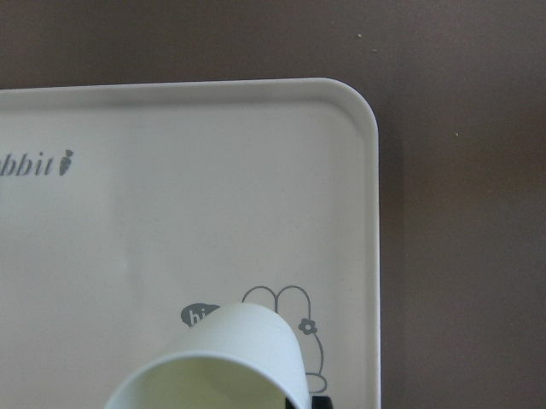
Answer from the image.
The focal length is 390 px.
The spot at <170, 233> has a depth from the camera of 24.4 centimeters.
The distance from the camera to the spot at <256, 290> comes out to 23.8 centimeters.
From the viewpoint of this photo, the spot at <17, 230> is 25.4 centimeters away.
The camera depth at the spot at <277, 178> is 23.8 centimeters.
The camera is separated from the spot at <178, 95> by 24.4 centimeters.
